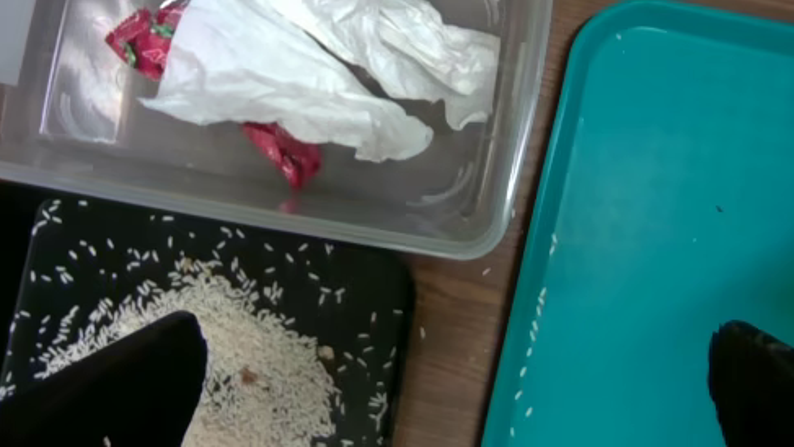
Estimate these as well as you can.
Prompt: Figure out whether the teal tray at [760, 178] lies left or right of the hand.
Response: right

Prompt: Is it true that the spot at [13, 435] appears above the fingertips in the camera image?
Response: no

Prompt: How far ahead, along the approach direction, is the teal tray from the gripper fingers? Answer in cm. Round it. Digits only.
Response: 22

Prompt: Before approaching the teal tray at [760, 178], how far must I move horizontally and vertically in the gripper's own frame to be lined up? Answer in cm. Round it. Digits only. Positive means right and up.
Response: 19, -8

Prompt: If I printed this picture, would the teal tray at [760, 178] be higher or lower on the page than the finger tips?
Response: higher

